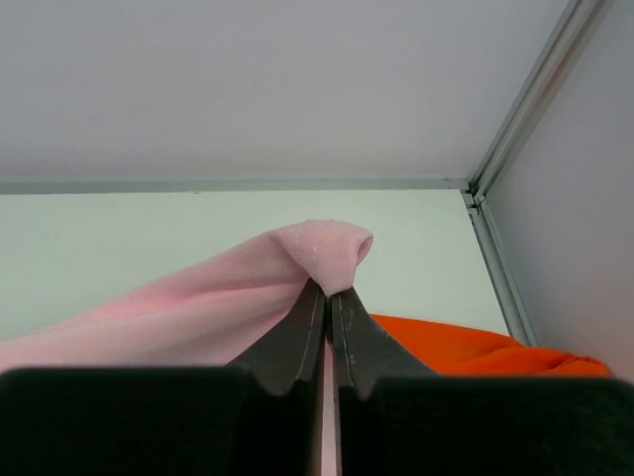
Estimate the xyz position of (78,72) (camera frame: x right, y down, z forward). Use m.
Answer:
(-0.269, -0.187, 0.520)

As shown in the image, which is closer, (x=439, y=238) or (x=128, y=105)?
(x=128, y=105)

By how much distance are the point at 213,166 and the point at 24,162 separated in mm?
248

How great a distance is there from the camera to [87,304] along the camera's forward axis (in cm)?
55.2

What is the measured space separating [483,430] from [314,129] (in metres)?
0.62

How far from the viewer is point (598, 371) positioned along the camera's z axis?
48.8 centimetres

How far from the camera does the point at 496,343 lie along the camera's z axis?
1.842 feet

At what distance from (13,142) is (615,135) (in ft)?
2.35

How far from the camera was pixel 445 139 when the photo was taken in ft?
2.20

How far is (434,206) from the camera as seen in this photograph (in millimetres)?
694

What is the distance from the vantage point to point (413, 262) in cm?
62.9

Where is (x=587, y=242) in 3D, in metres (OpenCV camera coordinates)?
(0.313, 0.005, 0.516)

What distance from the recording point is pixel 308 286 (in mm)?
135

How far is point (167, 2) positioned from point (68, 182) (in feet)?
1.05

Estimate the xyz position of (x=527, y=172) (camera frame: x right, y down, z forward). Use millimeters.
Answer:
(294, -92, 627)

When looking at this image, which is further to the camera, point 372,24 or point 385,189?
point 385,189

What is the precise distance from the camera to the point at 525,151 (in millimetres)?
631

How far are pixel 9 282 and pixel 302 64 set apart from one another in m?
0.44

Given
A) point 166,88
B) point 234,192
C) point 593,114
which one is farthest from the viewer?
point 234,192

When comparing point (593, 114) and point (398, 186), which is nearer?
point (593, 114)

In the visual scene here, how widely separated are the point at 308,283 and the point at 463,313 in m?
0.50

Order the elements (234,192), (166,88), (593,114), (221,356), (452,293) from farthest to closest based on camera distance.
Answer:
(234,192), (452,293), (166,88), (593,114), (221,356)

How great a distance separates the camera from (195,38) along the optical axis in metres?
0.50
